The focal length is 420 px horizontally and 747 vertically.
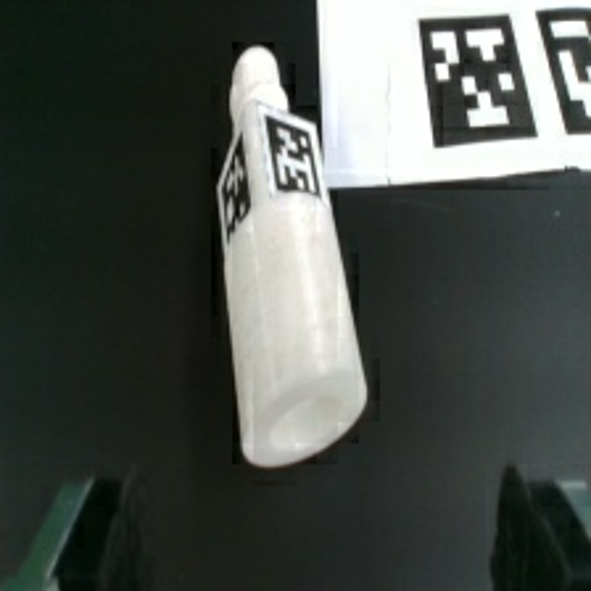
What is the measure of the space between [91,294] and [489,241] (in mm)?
172

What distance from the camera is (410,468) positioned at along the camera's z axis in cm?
15.4

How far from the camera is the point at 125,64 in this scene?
217mm

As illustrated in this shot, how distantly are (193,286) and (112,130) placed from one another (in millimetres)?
68

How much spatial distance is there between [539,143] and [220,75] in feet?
0.503

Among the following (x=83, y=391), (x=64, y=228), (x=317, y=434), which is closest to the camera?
(x=317, y=434)

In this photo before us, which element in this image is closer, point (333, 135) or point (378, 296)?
point (378, 296)

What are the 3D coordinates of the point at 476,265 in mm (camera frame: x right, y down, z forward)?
(75, -6, 177)

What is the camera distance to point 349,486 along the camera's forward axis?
0.153 m

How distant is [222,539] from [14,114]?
16.5 cm

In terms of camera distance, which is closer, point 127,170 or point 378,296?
point 378,296

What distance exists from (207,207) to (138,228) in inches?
1.22

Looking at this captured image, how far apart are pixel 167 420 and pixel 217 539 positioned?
0.034 m

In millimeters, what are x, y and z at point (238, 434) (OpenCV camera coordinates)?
(-23, 31, 160)

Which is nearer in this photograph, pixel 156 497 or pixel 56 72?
pixel 156 497

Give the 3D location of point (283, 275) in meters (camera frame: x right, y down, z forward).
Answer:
(-0.005, -0.003, 0.132)

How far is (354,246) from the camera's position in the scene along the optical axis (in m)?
0.181

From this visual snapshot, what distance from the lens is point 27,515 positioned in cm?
15.4

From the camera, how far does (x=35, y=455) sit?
0.526ft

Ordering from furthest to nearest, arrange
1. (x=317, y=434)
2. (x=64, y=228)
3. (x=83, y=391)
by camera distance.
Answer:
(x=64, y=228) > (x=83, y=391) > (x=317, y=434)

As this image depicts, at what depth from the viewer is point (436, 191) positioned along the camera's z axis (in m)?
0.188

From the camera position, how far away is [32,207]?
0.193 meters

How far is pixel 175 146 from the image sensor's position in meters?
0.201
